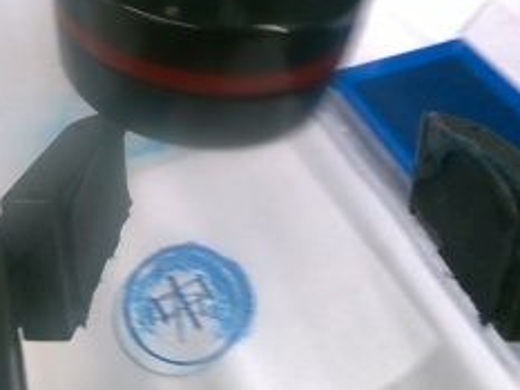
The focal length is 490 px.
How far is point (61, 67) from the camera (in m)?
0.22
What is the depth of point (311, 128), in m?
0.22
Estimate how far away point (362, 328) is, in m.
0.16
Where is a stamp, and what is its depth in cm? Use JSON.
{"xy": [188, 297], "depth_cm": 16.1}
